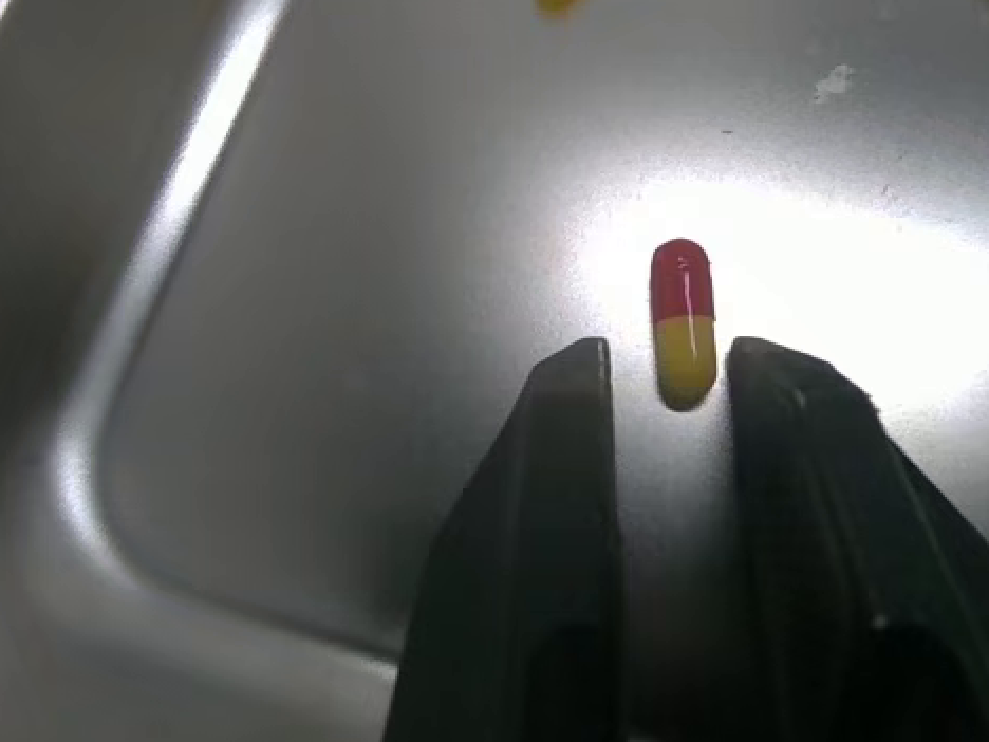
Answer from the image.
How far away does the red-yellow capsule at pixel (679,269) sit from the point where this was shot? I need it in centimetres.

Approx. 10.4 cm

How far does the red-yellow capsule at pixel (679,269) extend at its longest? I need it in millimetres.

Approx. 21 mm

